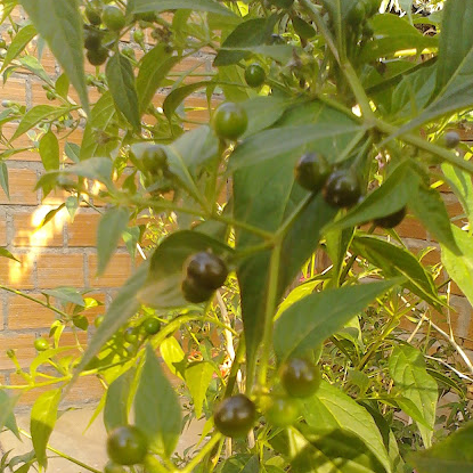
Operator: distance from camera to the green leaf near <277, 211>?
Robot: 208 mm
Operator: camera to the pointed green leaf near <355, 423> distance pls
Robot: 263 mm
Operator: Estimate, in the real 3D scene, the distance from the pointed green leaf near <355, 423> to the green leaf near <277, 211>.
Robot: 81 mm
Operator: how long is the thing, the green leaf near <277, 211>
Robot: 64 mm
